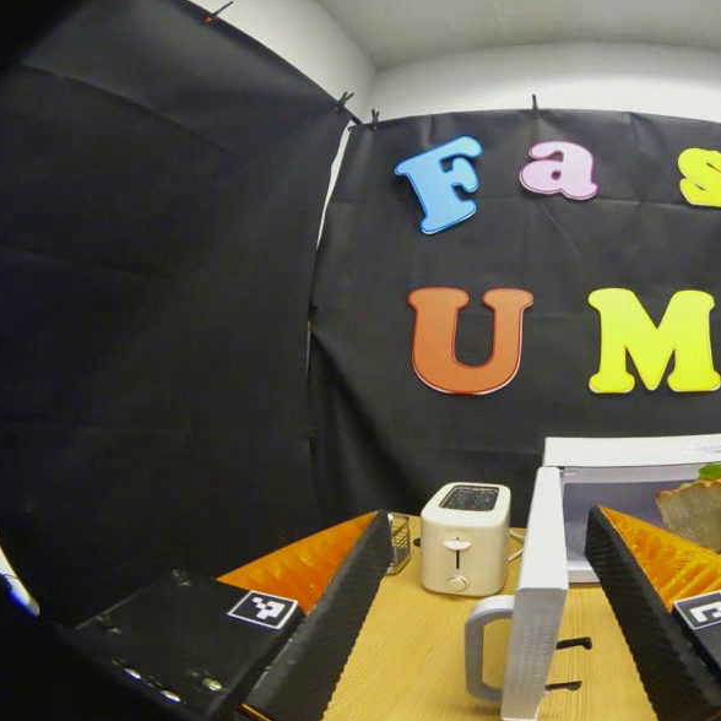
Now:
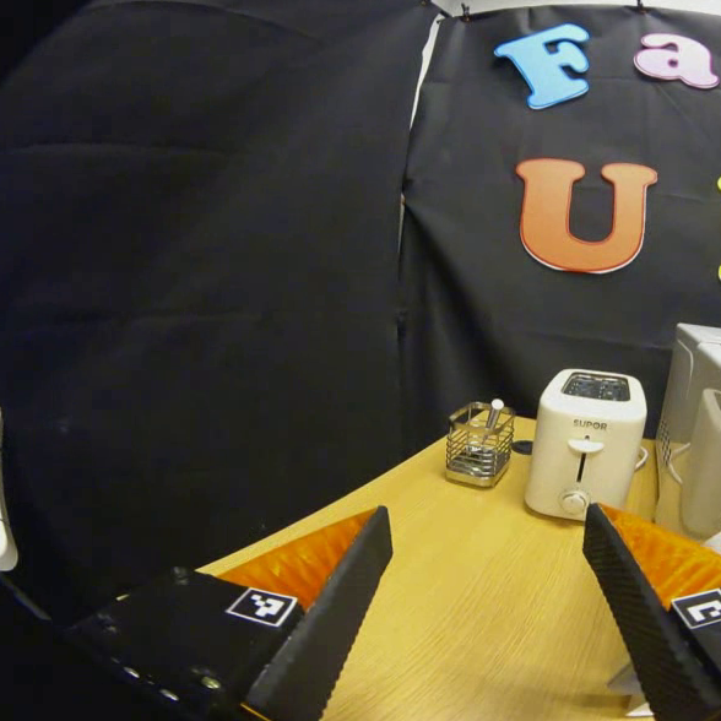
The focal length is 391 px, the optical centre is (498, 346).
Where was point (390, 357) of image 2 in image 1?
[302, 466]
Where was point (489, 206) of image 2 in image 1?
[385, 333]
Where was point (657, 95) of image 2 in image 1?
[538, 212]
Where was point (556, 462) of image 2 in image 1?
[437, 556]
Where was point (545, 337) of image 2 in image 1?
[436, 451]
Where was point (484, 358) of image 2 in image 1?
[386, 469]
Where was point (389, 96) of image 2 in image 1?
[299, 215]
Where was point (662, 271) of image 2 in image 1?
[538, 386]
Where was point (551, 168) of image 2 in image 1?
[439, 297]
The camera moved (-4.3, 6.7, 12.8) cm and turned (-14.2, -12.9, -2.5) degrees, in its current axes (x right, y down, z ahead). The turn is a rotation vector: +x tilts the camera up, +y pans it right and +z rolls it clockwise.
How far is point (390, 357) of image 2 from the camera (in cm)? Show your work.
In image 1: (302, 466)
Lens distortion: too large to triangulate
Depth ≈ 87.1 cm
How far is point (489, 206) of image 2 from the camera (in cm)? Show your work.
In image 1: (385, 333)
Lens distortion: too large to triangulate
Depth ≈ 82.8 cm
